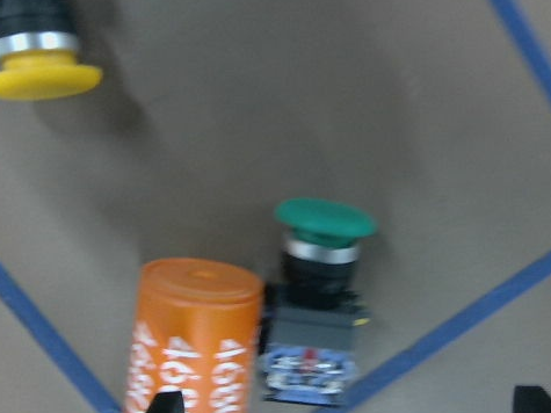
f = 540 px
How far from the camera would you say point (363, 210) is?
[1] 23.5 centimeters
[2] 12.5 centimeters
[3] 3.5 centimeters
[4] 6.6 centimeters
[1] 23.5 centimeters
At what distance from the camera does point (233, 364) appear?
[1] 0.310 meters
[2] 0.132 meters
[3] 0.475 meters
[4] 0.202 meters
[4] 0.202 meters
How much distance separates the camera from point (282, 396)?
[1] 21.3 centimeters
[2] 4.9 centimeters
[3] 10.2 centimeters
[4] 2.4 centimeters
[1] 21.3 centimeters
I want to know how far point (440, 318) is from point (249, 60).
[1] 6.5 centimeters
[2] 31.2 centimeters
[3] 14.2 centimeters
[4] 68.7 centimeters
[3] 14.2 centimeters
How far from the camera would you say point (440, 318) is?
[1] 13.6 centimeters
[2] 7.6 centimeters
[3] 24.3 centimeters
[3] 24.3 centimeters
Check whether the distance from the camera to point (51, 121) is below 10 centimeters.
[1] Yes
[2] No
[2] No
